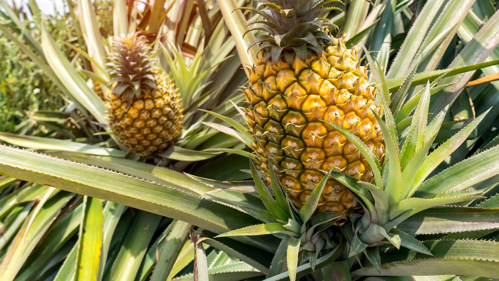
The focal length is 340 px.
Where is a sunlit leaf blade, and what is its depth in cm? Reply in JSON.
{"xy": [71, 78], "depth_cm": 76.1}
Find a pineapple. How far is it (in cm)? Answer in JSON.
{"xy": [141, 99], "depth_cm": 61.4}
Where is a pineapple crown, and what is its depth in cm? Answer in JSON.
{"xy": [132, 67], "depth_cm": 61.0}
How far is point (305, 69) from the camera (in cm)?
36.3
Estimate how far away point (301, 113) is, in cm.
36.1
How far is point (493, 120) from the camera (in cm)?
54.9
